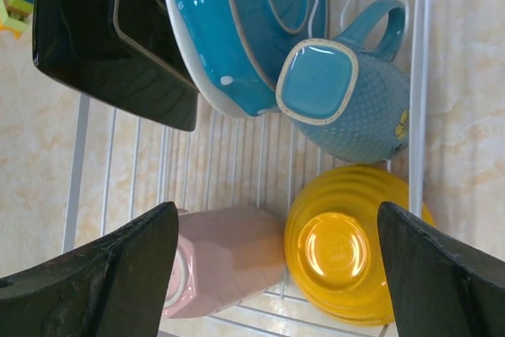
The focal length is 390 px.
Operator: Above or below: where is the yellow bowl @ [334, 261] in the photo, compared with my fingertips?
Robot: Below
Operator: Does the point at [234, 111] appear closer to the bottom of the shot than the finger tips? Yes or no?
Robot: No
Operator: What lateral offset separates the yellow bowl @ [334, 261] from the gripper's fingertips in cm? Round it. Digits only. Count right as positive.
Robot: +4
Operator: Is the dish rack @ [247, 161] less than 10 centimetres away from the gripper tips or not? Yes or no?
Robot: No
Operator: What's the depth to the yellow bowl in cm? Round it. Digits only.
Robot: 27
